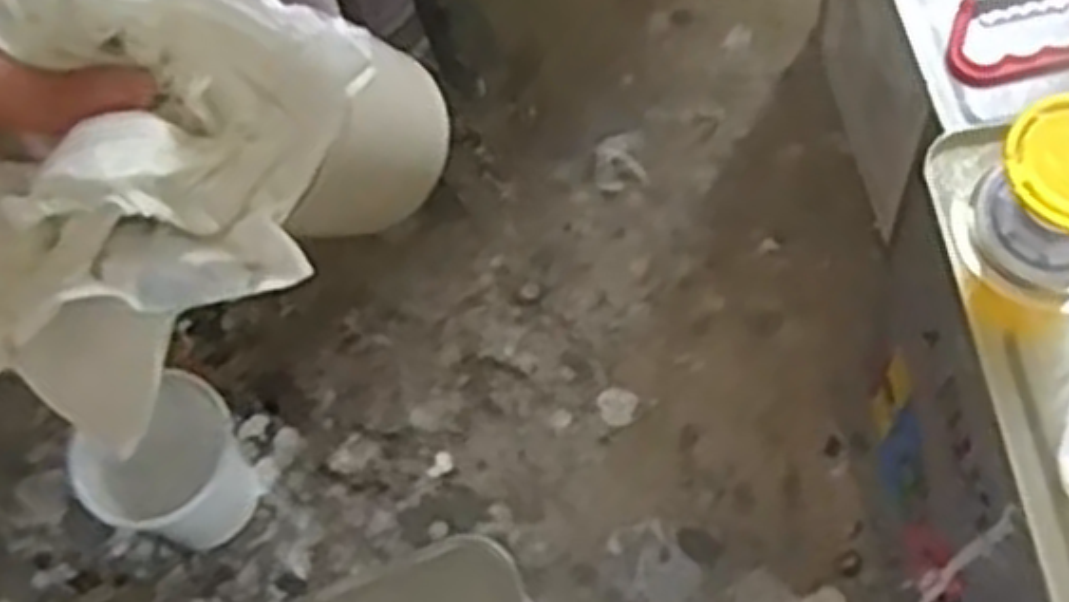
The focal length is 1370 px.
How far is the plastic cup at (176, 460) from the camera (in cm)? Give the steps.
Endpoints: (83, 507), (227, 406)
Actual span ~ 8.1 cm
Span in pixels = sqrt((227 - 83)**2 + (507 - 406)**2) = 176 px
Distance = focal length * actual span / span in pixels = 1370 * 8.1 / 176 = 63.1 cm
